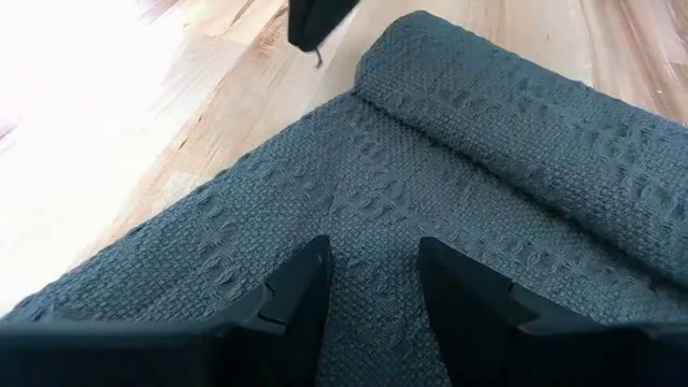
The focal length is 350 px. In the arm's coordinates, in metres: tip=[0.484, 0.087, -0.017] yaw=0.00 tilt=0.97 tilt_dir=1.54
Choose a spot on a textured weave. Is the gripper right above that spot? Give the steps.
Textured weave: at (502, 160)
Spot straight below the gripper: (377, 262)
Offset right in the image: about 0.047 m
Offset up in the image: about 0.037 m
Image right, in the arm's axes = (cos(yaw), sin(yaw)) = (cos(0.00), sin(0.00)) = (1.000, 0.000)
Image up, in the arm's axes = (-sin(yaw), cos(yaw)) = (0.000, 1.000)
Move = offset right * image right + offset up * image up = 0.047 * (1.000, 0.000) + 0.037 * (0.000, 1.000) = (0.047, 0.037) m
Goal = tip + move = (0.484, 0.087) + (0.047, 0.037) = (0.531, 0.124) m
Length of the move = sqrt(0.047^2 + 0.037^2) = 0.060 m
Lined up (within 0.02 m)? 0.060 >= 0.02, so no
